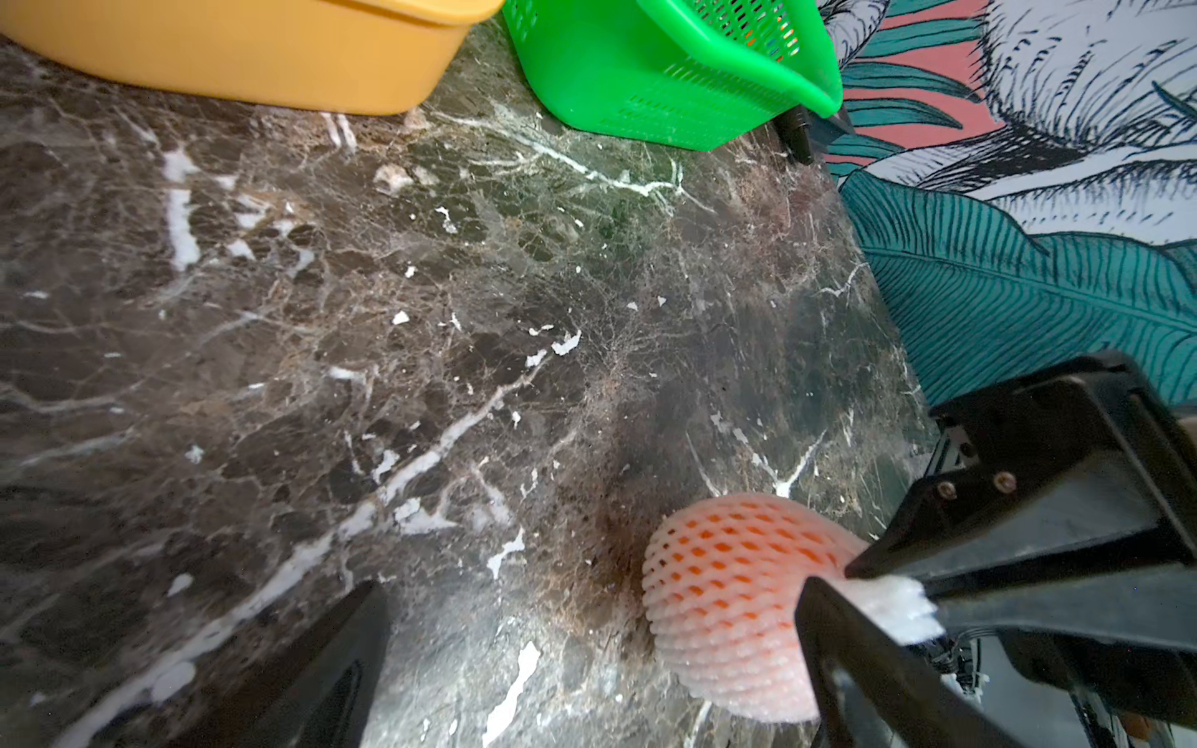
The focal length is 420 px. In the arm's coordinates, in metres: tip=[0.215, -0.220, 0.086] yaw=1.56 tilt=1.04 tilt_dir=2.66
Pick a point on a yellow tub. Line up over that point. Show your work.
Yellow tub: pixel (359, 58)
Going straight down, the gripper lands at: (460, 585)
Error right in the picture: about -0.071 m
Error up in the picture: about 0.150 m
Picture right, in the arm's axes = (cos(yaw), sin(yaw)) = (cos(1.56), sin(1.56)) = (0.011, 1.000)
Picture up, in the arm's axes = (-sin(yaw), cos(yaw)) = (-1.000, 0.011)
Move = error right * picture right + error up * picture up = -0.071 * (0.011, 1.000) + 0.150 * (-1.000, 0.011) = (-0.151, -0.069) m
Goal = tip + move = (0.215, -0.220) + (-0.151, -0.069) = (0.064, -0.289) m
Distance to move = sqrt((-0.151)^2 + (-0.069)^2) = 0.166 m
Lined up before the move (within 0.02 m)? 0.166 >= 0.02, so no
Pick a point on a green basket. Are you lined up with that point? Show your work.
Green basket: pixel (663, 71)
Going straight down, the gripper lands at: (460, 585)
Error right in the picture: about 0.049 m
Error up in the picture: about 0.220 m
Picture right, in the arm's axes = (cos(yaw), sin(yaw)) = (cos(1.56), sin(1.56)) = (0.011, 1.000)
Picture up, in the arm's axes = (-sin(yaw), cos(yaw)) = (-1.000, 0.011)
Move = error right * picture right + error up * picture up = 0.049 * (0.011, 1.000) + 0.220 * (-1.000, 0.011) = (-0.219, 0.051) m
Goal = tip + move = (0.215, -0.220) + (-0.219, 0.051) = (-0.004, -0.169) m
Distance to move = sqrt((-0.219)^2 + 0.051^2) = 0.225 m
Lined up (within 0.02 m)? 0.225 >= 0.02, so no
